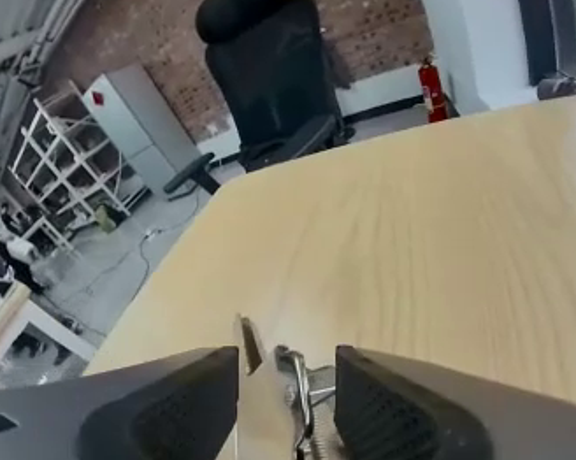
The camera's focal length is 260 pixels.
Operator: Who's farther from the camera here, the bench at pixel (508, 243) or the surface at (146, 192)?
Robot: The surface at (146, 192)
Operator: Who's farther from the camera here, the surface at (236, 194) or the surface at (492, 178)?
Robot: The surface at (236, 194)
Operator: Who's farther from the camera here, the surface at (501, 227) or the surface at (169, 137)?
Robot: The surface at (169, 137)
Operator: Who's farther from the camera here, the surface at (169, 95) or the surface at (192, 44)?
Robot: The surface at (169, 95)
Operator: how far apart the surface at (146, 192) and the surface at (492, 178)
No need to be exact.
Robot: 3.9 metres
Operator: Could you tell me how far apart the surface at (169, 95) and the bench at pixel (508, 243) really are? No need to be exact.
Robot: 3.3 metres
